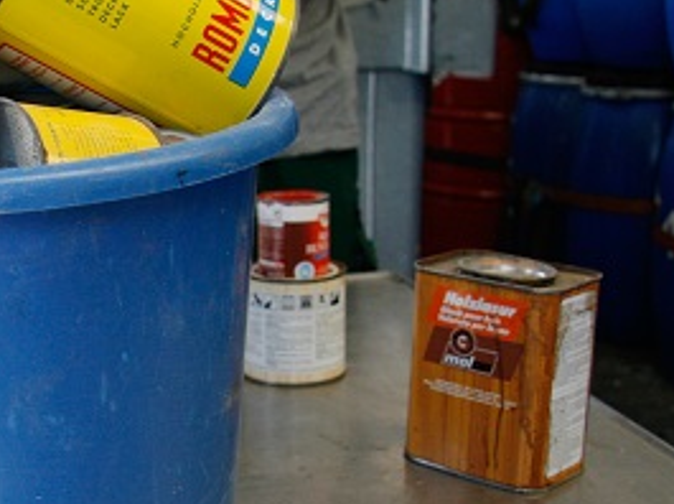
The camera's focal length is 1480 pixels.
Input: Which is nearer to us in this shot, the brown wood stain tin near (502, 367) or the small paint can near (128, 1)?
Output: The small paint can is nearer.
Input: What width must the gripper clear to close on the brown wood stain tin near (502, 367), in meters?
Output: Around 0.117 m across.
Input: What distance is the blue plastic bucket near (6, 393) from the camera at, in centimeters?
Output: Around 70.5 cm.
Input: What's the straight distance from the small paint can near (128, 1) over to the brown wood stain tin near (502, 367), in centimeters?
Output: Just about 35.5 cm.
